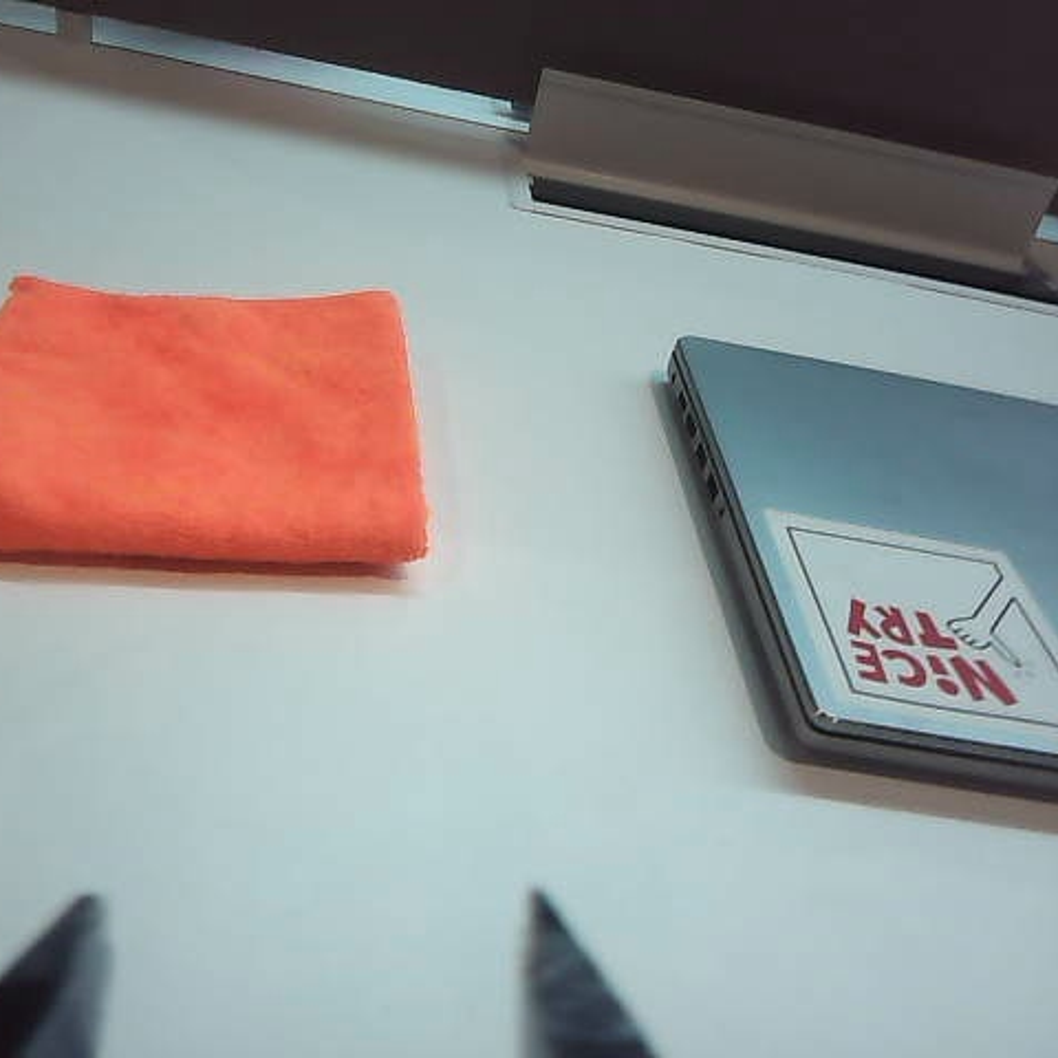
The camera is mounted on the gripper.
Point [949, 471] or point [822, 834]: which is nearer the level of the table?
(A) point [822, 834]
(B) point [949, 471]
A

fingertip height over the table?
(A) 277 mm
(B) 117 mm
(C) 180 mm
B

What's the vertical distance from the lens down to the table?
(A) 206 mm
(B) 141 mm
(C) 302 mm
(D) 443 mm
A

